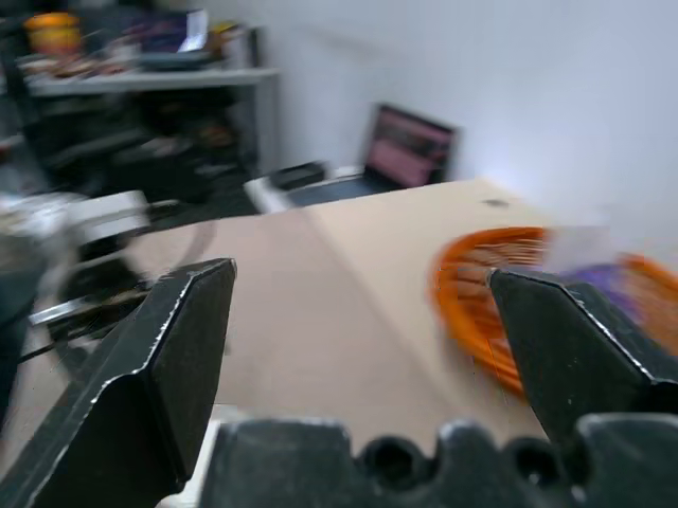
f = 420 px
shallower of the spot at pixel (434,377) and the spot at pixel (584,304) ... The spot at pixel (584,304).
the spot at pixel (364,288) depth ... 53 centimetres.
the spot at pixel (172,276) camera distance ... 8 centimetres.
